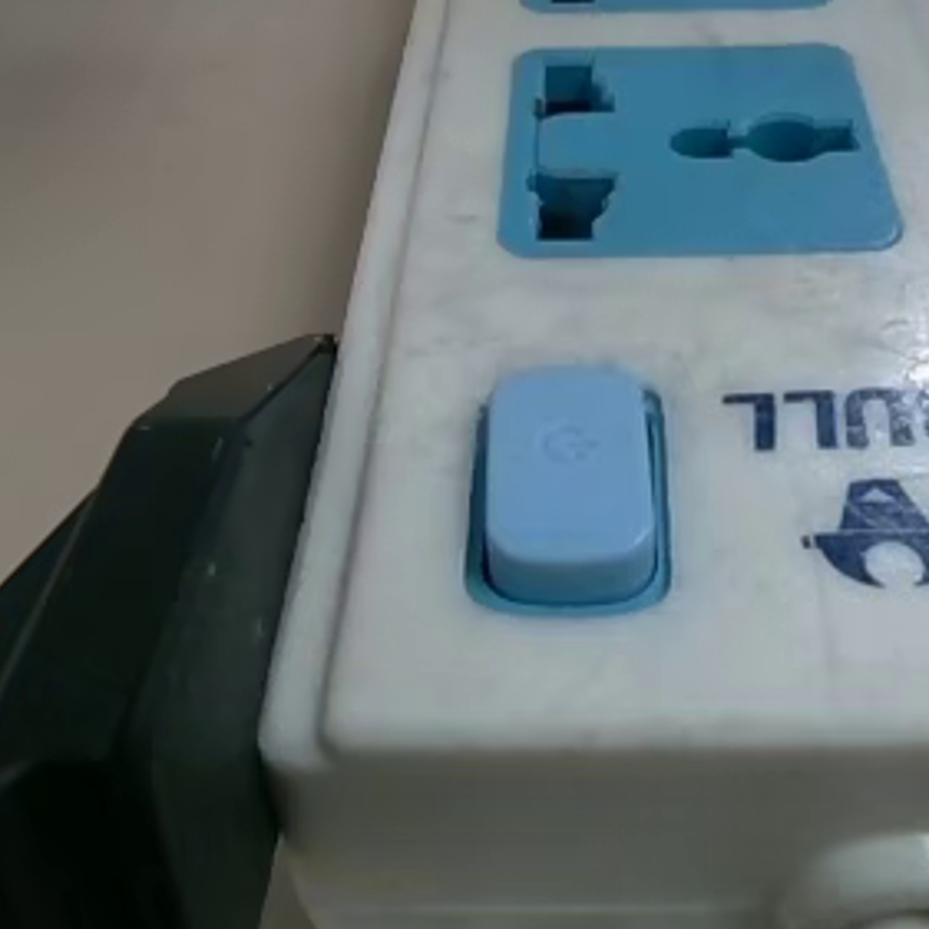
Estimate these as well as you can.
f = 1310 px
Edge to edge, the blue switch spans 1.2 centimeters.
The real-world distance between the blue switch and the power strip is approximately 2.3 centimeters.
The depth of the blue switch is 8.2 centimeters.
